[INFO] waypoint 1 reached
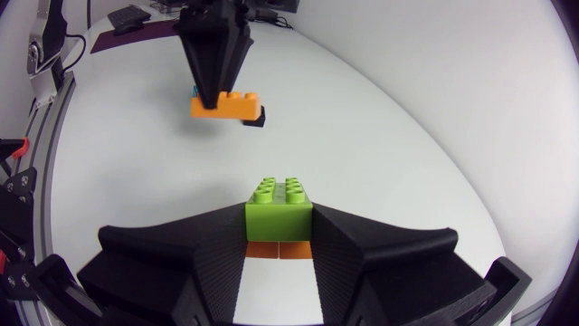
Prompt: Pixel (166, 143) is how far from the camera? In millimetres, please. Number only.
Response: 247

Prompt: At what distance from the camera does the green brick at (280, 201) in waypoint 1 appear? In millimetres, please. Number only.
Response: 102

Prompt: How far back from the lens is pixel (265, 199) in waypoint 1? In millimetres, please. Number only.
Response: 100

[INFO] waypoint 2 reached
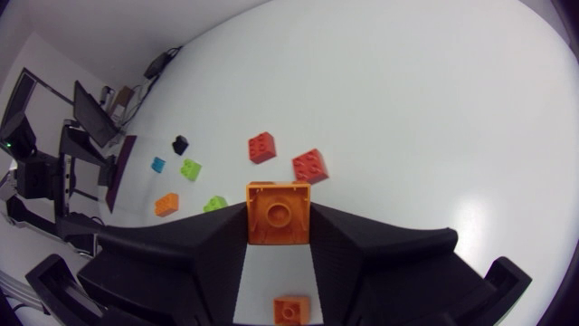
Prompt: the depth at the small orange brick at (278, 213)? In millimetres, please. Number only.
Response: 104

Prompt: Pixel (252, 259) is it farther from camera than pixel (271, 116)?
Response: no

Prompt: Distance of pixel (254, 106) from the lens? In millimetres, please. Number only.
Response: 337

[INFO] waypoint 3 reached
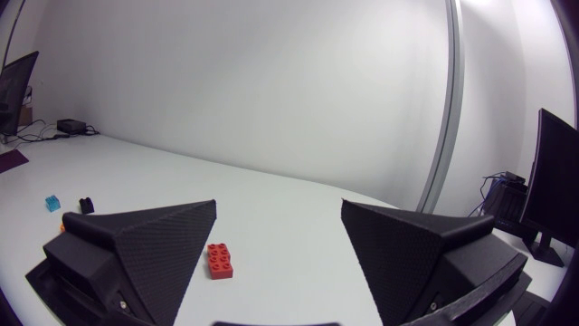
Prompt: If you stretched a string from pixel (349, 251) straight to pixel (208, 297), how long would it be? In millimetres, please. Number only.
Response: 289

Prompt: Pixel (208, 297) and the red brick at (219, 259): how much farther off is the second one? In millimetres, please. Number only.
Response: 59

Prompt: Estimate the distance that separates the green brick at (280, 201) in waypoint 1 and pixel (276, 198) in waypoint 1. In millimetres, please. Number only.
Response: 6

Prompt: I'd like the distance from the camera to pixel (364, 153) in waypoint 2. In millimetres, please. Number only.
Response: 210

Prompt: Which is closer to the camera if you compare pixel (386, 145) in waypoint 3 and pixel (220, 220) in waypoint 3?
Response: pixel (220, 220) in waypoint 3

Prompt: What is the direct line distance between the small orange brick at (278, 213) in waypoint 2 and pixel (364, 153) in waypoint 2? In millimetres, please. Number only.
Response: 143

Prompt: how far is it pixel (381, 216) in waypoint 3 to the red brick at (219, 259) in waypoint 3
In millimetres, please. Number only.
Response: 272

